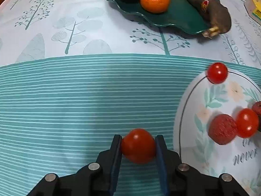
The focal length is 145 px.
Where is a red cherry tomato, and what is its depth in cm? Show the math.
Location: (138, 149)
Opposite edges: (127, 158), (152, 136)
Size in the image = sqrt((152 - 127)**2 + (158 - 136)**2) = 33 px
True size ~ 2.6 cm
Distance = focal length * true size / size in the image = 145 * 2.6 / 33 = 11.4 cm
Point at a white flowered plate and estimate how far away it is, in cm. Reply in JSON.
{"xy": [219, 165], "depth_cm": 13.2}
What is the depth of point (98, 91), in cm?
14.8
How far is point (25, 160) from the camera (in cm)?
11.3
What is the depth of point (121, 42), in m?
0.174
